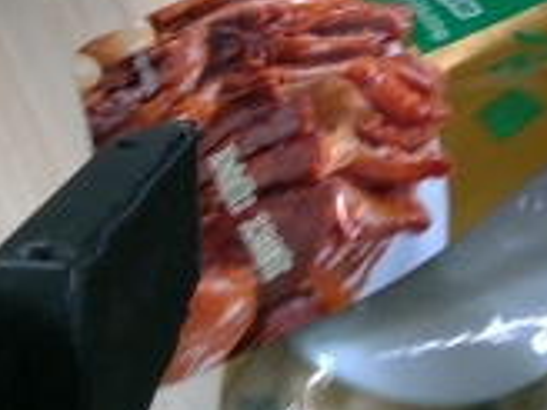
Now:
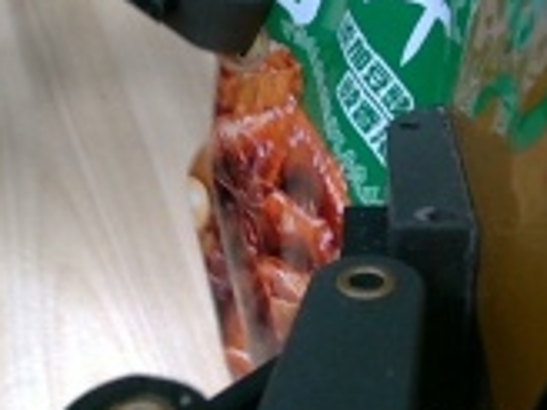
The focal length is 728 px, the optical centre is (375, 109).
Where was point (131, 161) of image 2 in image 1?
[3, 92]
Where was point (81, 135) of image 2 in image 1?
out of view
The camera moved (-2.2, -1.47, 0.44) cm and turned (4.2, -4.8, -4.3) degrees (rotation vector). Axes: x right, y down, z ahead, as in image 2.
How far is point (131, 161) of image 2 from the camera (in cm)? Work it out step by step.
In image 1: (3, 92)
Lens distortion: small
Without the rotation = (3, 92) rotated by (-4.2, 4.8, 4.3) degrees = (77, 120)
Parallax in x = 77 - 131 = -54 px
Pixels from centre = 77 - 375 = -298 px
Depth = (focal length × move right - pixels from centre × move ahead) / parallax = (728 × (-2.2) - (-298) × 0.44) / (-54) = (-1601.6 - (-131.12)) / (-54) = -1470.48 / (-54) = 27.2 cm
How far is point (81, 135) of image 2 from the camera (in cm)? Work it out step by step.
In image 1: out of view, so can't triangulate
Estimated depth ≈ 27.4 cm
